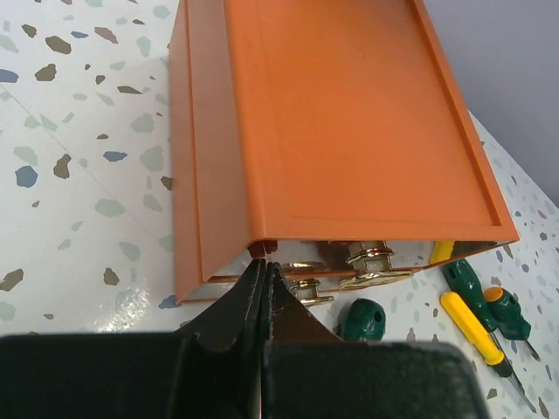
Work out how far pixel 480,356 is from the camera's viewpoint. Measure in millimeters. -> Roughly 349 millimetres from the viewpoint.
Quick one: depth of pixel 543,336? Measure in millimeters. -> 410 millimetres from the camera.
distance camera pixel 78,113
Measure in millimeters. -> Pixel 78,113 sits about 255 millimetres away.
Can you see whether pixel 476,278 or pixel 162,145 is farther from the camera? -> Pixel 476,278 is further.
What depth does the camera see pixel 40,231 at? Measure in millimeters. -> Roughly 215 millimetres.
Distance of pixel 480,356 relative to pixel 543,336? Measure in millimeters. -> Just about 127 millimetres.
